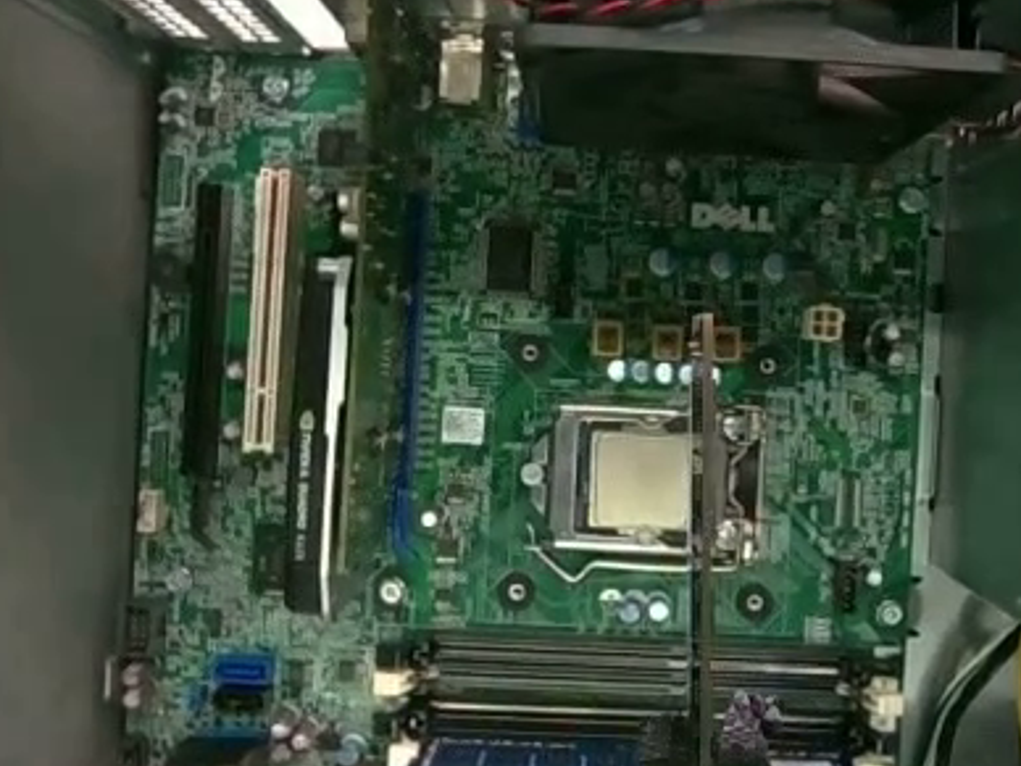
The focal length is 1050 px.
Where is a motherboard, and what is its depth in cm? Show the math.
Pixel: (419, 493)
Endpoints: (145, 409), (920, 462)
Size in the image = sqrt((920 - 145)**2 + (462 - 409)**2) = 777 px
True size ~ 24.3 cm
Depth = focal length * true size / size in the image = 1050 * 24.3 / 777 = 32.8 cm
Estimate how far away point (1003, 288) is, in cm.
29.2
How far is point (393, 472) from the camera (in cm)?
30.4
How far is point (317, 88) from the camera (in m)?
0.326
